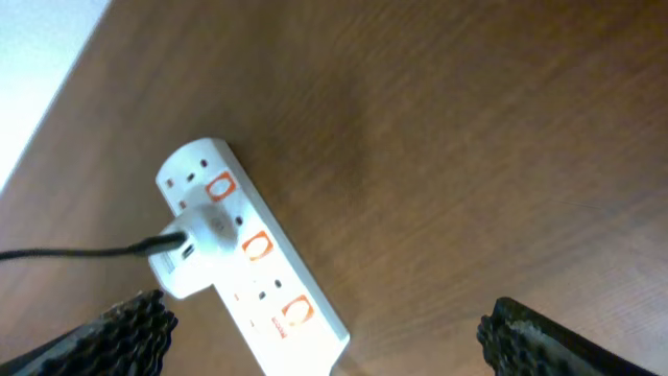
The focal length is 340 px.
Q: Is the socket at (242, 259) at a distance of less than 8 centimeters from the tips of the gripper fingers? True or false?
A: False
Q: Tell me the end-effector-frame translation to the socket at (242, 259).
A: 6.6 centimeters to the left / 8.2 centimeters down / 13.4 centimeters forward
